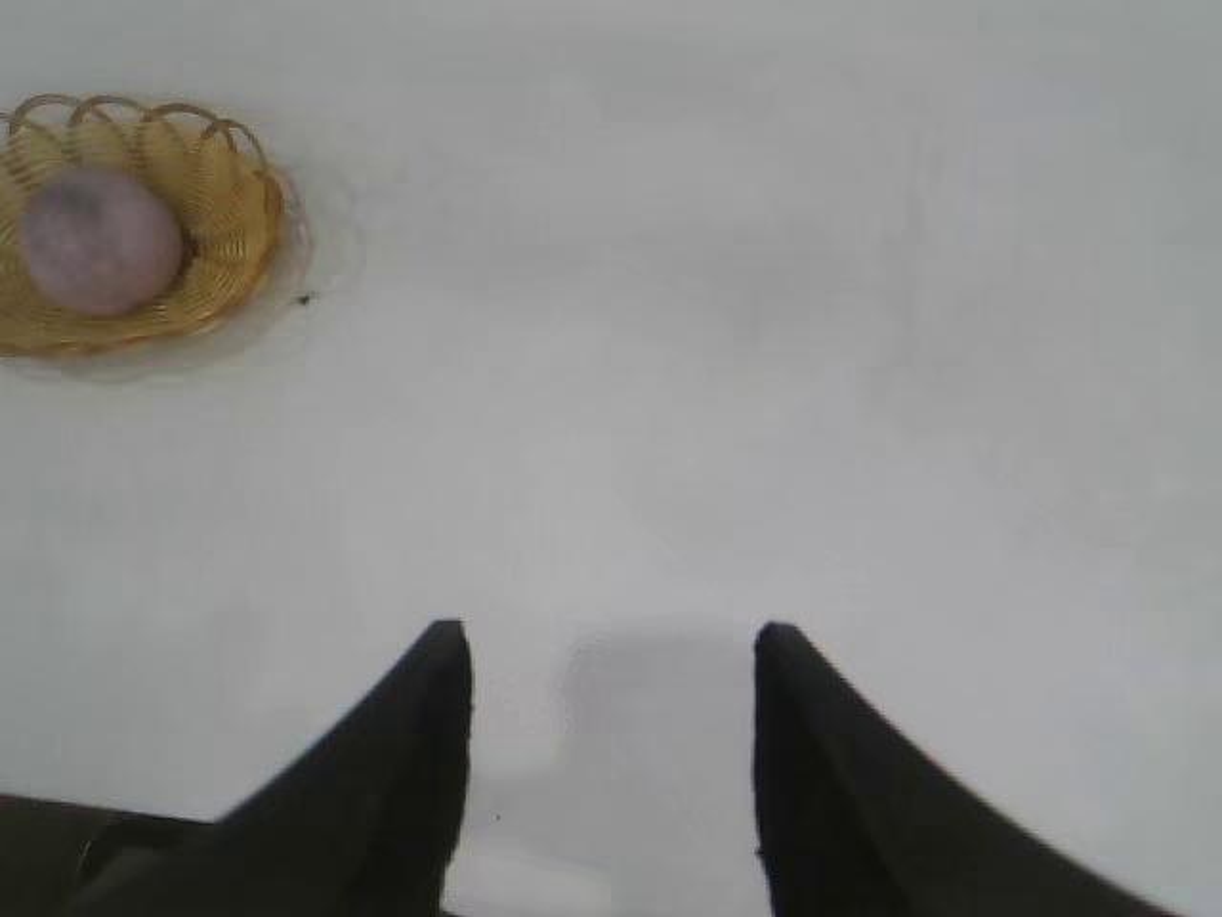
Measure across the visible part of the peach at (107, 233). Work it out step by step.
Real size ~ 6.1 cm
Edges: (47, 294), (149, 192)
Size in pixels = sqrt((149 - 47)**2 + (294 - 192)**2) = 144 px
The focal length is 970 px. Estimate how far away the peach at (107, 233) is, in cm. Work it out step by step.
Depth = focal length * real size / size in pixels = 970 * 6.1 / 144 = 41.1 cm
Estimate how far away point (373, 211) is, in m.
0.469
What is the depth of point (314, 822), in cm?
7.7
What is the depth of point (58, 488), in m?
0.443
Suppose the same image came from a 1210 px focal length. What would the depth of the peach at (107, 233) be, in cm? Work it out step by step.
Depth = focal length * real size / size in pixels = 1210 * 6.1 / 144 = 51.3 cm
